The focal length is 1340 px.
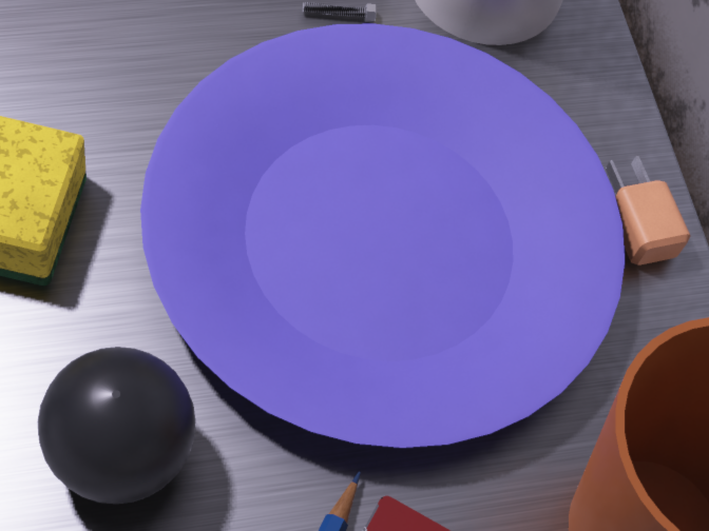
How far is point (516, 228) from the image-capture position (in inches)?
22.84

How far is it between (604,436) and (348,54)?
225mm

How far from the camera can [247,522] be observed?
1.661 ft

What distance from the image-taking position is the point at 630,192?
1.903 feet

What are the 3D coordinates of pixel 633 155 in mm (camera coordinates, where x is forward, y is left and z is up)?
(614, -127, 50)

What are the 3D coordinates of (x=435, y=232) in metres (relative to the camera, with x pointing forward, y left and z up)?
(0.575, -0.034, 0.014)

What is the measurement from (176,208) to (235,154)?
0.041 m

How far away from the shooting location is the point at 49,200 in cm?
52.4

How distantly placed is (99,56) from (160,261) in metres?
0.120

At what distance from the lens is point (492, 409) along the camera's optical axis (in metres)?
0.523

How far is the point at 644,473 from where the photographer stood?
1.754ft

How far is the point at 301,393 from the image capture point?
0.517m

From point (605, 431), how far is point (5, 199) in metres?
0.244

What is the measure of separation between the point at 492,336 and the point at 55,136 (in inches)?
7.66

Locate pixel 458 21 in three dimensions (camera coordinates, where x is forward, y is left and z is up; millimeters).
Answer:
(624, -48, 113)

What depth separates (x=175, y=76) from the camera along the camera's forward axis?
0.599 meters

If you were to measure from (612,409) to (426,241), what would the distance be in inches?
5.77

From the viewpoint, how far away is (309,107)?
591 millimetres
